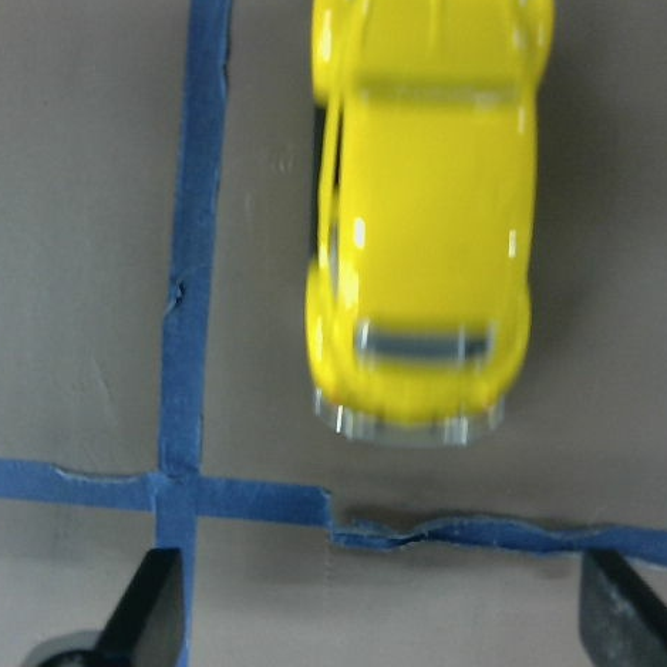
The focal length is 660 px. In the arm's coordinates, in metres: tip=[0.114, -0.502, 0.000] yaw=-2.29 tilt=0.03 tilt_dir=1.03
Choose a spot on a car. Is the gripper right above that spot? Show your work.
Car: pixel (425, 214)
Going straight down, the gripper lands at: (376, 555)
Offset right in the image ~ 0.008 m
Offset up in the image ~ 0.082 m
Image right, in the arm's axes = (cos(yaw), sin(yaw)) = (cos(-2.29), sin(-2.29)) = (-0.659, -0.752)
Image up, in the arm's axes = (-sin(yaw), cos(yaw)) = (0.752, -0.659)
Move = offset right * image right + offset up * image up = 0.008 * (-0.659, -0.752) + 0.082 * (0.752, -0.659) = (0.056, -0.060) m
Target = tip + move = (0.114, -0.502) + (0.056, -0.060) = (0.170, -0.562) m
Distance to move = sqrt(0.056**2 + (-0.060)**2) = 0.082 m
Lined up (within 0.02 m)? 0.082 >= 0.02, so no
